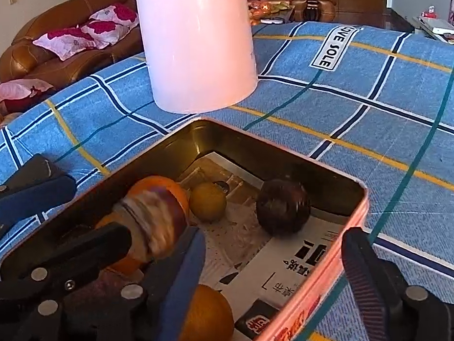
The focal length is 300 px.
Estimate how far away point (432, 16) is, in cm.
189.7
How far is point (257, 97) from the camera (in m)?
0.355
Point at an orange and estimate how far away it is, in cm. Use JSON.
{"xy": [207, 331], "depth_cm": 12.1}
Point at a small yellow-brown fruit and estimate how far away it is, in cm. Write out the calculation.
Location: (207, 199)
Opposite edges: (204, 221), (211, 182)
Size in the image = sqrt((211 - 204)^2 + (221 - 182)^2) = 40 px
Actual size ≈ 2.8 cm
Distance from the camera = focal length * actual size / size in the image = 300 * 2.8 / 40 = 21.0 cm
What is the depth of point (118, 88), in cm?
37.0
